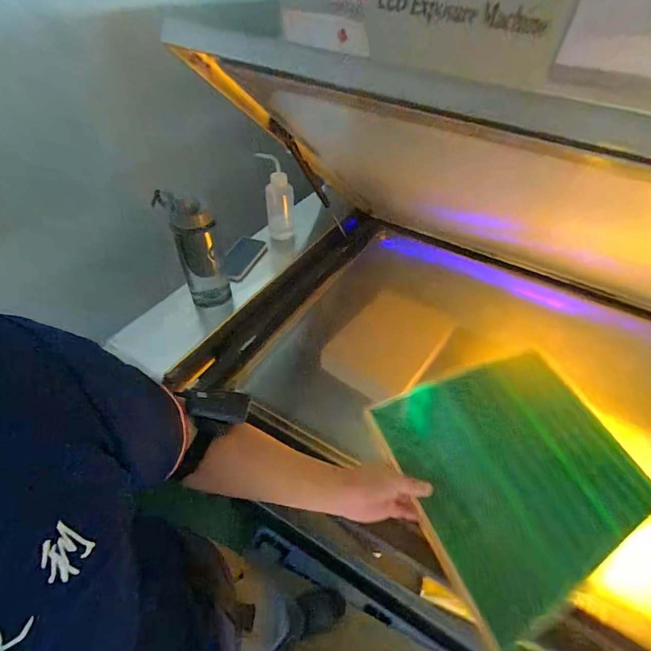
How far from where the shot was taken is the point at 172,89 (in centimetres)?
84.7

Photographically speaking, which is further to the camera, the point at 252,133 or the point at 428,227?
the point at 428,227

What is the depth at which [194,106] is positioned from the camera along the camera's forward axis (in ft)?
2.858

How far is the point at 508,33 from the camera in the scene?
634mm

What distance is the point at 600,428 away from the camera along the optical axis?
591 millimetres

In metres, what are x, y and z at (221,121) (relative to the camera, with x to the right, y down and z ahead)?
(-0.247, -0.488, 0.889)

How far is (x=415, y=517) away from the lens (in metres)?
0.494

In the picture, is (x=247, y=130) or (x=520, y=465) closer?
(x=520, y=465)

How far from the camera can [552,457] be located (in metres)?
0.567

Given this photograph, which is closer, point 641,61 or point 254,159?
point 641,61

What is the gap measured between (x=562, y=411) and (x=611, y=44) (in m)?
0.605

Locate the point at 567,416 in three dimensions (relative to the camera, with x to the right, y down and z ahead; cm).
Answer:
(40.1, 15.0, 58.2)

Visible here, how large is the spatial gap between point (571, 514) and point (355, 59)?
981mm

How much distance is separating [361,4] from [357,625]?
1.652 metres

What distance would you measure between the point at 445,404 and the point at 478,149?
0.690 metres

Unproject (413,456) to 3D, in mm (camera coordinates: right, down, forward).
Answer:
(167, 245, 664)

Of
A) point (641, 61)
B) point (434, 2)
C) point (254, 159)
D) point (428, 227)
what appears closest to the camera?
point (641, 61)

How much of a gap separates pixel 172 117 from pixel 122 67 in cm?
13.1

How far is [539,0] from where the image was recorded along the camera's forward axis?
1.943 feet

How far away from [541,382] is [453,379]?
5.70 inches

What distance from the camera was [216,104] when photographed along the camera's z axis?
2.775 ft

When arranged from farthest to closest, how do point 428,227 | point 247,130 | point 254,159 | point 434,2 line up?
point 428,227
point 254,159
point 247,130
point 434,2

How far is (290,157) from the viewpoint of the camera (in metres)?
0.945
